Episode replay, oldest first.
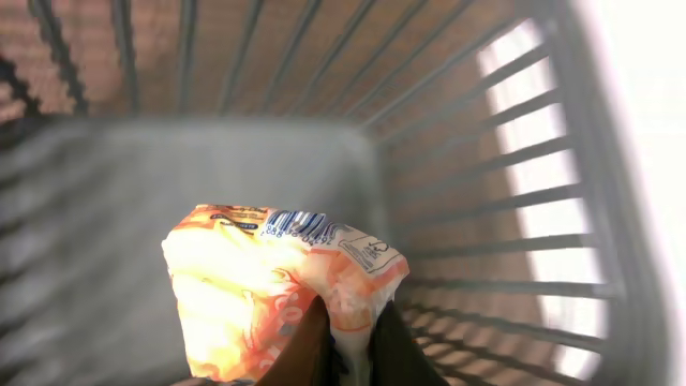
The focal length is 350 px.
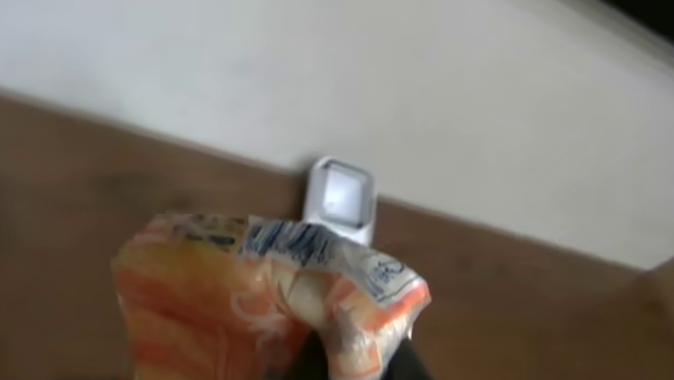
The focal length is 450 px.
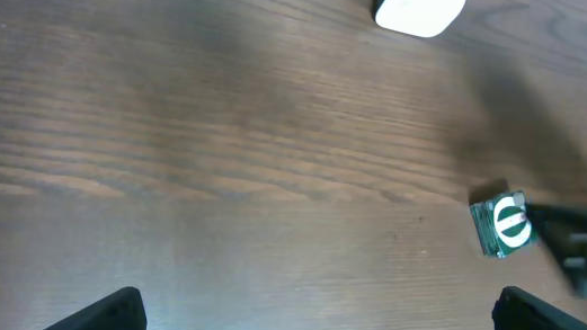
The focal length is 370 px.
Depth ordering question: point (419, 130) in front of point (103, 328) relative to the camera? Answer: No.
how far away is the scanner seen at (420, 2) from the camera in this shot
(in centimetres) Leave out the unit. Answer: 38.0
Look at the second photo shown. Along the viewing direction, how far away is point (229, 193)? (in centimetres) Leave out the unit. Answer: 60.5
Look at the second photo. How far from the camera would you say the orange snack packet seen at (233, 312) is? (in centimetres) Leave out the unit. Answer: 9.2
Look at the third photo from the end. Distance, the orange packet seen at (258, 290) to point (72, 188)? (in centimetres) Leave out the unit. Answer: 28.2
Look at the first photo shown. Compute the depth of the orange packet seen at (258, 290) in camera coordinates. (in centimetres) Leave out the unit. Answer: 9.5
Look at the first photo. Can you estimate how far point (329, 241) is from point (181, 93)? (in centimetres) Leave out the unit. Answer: 25.7
